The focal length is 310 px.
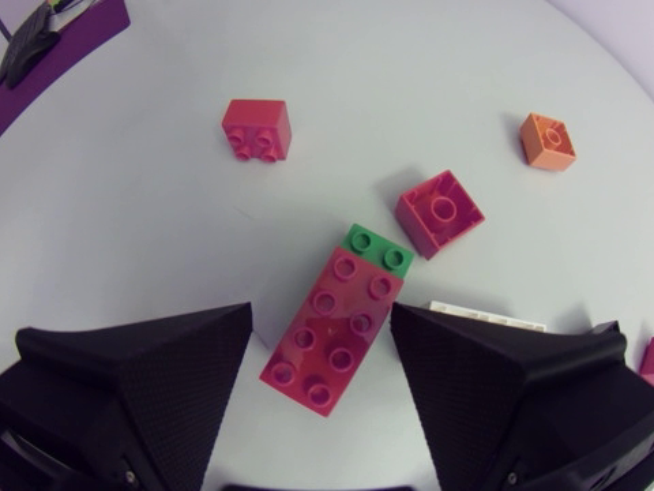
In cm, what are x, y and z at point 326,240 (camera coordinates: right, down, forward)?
(0.0, -0.2, 15.8)

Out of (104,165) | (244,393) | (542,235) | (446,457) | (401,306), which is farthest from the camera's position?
(104,165)

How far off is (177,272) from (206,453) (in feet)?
0.340

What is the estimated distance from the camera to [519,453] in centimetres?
4.4

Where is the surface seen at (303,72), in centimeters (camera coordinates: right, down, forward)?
(-1.7, -12.4, 19.9)

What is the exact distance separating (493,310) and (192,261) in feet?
0.532

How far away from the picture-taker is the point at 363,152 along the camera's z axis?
175 mm

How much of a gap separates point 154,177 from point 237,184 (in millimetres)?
61

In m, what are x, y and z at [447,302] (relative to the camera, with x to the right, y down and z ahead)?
(0.061, 0.029, 0.146)

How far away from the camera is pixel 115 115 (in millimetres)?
197

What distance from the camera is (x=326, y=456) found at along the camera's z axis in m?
0.124

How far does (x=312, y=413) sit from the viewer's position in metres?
0.132

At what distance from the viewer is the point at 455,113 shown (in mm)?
184

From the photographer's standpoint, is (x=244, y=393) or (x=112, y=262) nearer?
(x=244, y=393)

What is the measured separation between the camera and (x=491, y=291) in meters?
0.147

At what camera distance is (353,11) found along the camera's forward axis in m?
0.228

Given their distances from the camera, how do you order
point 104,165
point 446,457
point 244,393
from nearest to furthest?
point 446,457 → point 244,393 → point 104,165

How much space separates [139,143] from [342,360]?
0.196m

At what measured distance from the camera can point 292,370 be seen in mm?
111

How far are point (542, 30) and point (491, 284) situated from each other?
33.4 cm

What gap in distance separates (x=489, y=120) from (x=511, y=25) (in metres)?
0.184

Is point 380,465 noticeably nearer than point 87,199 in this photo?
Yes

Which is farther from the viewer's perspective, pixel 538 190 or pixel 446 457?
pixel 538 190
